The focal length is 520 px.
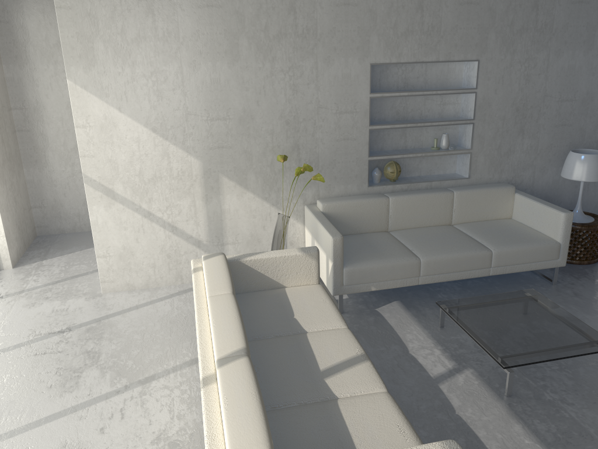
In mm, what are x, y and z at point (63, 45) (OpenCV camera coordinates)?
(-1591, -1211, 3505)

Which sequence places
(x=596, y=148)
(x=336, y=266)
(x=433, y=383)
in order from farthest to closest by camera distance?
(x=596, y=148), (x=336, y=266), (x=433, y=383)

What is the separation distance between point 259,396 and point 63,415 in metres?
1.49

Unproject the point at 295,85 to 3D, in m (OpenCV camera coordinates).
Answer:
(-0.02, -1.05, 3.94)

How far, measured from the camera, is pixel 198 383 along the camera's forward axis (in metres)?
2.96

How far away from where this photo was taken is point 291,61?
3.87m

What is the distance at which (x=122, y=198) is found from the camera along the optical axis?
12.8 feet

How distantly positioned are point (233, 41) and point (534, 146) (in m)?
2.74

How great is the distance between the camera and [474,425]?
2.59m

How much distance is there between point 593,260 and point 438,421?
2.60 m

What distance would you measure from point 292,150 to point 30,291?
240 cm

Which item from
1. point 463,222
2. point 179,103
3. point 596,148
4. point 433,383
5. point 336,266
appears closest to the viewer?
point 433,383

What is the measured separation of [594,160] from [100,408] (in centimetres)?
402

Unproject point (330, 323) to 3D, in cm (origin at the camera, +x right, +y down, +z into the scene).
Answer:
(17, 54, 283)

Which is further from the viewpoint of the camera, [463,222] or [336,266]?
[463,222]

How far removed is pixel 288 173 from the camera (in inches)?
163

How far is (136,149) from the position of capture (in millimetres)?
3821

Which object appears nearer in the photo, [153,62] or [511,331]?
[511,331]

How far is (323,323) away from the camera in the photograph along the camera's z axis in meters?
2.83

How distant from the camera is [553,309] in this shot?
3.29 m

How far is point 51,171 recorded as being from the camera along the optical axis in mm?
5276

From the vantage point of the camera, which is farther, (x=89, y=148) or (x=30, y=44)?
(x=30, y=44)

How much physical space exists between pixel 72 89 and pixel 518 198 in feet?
11.7
